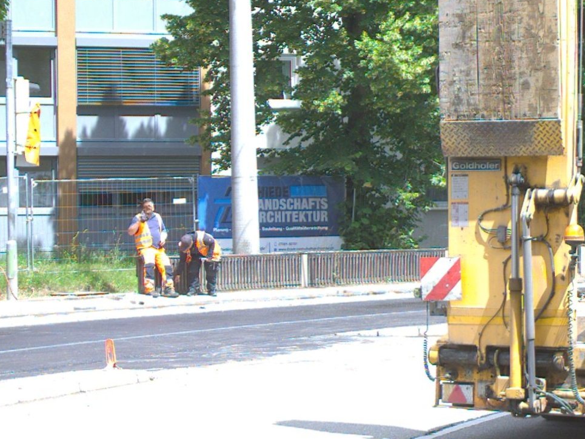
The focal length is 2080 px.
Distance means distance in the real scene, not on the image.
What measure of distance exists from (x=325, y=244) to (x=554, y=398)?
29.7 meters

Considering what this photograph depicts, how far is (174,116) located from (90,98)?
2.18 m

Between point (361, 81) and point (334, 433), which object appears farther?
point (361, 81)

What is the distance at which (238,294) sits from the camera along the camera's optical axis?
3408 centimetres

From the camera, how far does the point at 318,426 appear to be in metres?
15.2

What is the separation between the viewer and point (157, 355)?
72.4ft

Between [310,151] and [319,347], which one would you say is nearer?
[319,347]

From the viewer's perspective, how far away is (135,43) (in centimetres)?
5005

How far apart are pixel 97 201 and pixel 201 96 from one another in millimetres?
3666

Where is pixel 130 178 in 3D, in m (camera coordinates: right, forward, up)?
(-3.92, 50.05, 0.98)

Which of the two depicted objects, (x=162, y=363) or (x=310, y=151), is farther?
(x=310, y=151)

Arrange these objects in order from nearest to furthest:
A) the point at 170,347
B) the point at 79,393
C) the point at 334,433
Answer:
the point at 334,433, the point at 79,393, the point at 170,347

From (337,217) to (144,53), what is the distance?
958 cm

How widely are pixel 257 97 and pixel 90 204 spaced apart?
47.6 feet

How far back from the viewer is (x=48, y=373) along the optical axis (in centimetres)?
1952

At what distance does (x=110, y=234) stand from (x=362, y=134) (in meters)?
9.07

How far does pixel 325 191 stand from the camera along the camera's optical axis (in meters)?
42.7

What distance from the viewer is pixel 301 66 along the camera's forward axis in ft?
145

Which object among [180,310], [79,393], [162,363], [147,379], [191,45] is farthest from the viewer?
[191,45]

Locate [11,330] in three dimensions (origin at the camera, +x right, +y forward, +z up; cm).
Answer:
(-360, 2650, -141)

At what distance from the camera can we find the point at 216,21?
40977mm

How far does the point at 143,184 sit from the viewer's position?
50.2 metres

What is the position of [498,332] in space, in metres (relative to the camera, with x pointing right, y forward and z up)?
(1.31, 13.28, -0.72)
